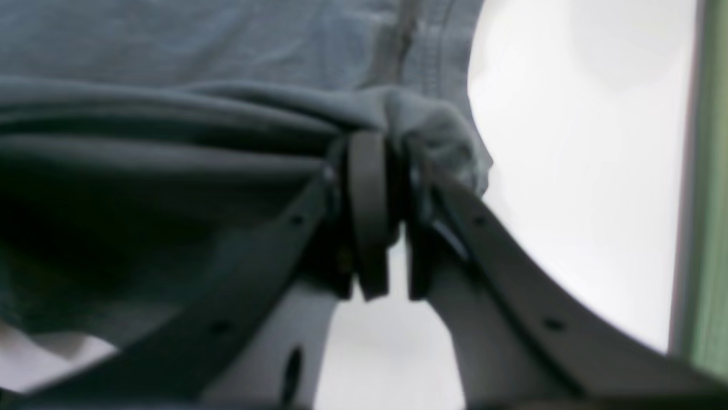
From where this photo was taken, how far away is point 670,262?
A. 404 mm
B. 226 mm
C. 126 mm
B.
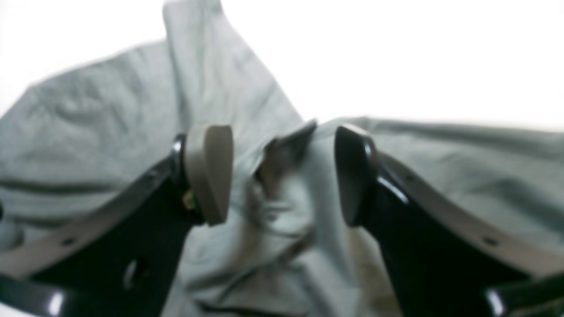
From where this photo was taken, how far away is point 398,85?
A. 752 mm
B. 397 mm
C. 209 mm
C.
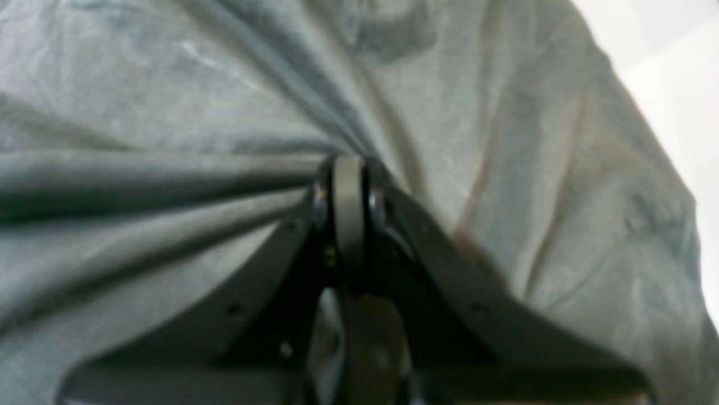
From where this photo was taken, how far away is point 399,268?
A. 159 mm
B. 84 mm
B.
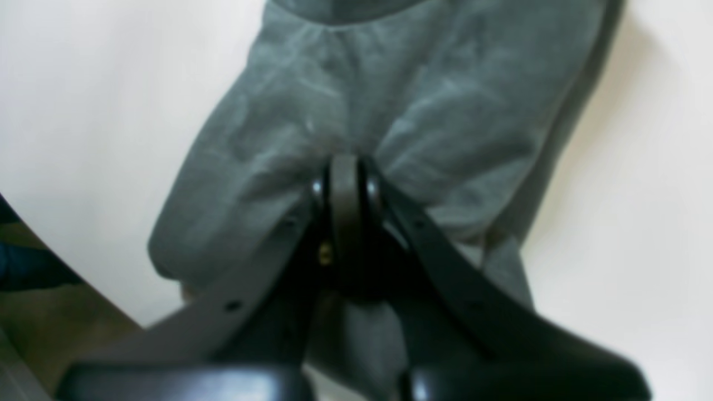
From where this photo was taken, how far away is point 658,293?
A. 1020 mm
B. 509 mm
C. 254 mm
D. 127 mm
D.
